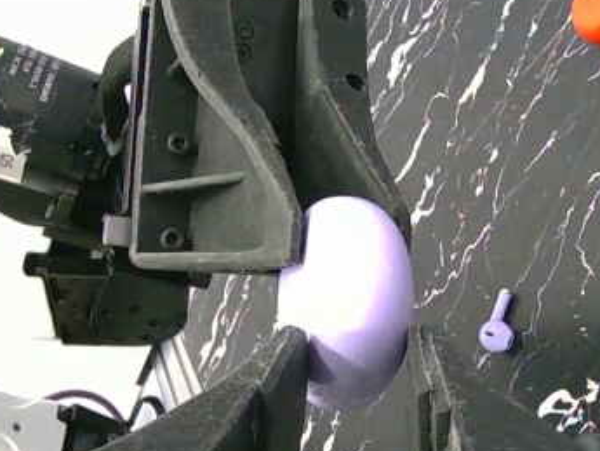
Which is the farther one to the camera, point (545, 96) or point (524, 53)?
point (524, 53)

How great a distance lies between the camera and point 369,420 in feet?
1.359

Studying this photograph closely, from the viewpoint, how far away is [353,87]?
0.727 feet

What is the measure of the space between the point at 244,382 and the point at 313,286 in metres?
0.046

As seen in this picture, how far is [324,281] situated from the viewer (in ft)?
0.484

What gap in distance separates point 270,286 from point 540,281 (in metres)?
0.337

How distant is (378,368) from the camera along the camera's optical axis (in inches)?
5.67

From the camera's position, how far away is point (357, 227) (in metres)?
0.150

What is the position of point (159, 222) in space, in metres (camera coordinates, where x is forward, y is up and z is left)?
(0.217, 0.001, 0.042)

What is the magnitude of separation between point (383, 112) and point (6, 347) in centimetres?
53.6

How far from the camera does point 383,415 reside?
40.3 cm

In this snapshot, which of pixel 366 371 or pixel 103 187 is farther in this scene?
pixel 103 187

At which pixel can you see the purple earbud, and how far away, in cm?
[498,326], 32.7 cm

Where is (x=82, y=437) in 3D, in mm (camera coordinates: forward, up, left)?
(537, -161, 163)

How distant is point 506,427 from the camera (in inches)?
3.26

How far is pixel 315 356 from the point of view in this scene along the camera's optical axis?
0.477 feet

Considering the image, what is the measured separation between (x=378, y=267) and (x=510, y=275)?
22.2cm
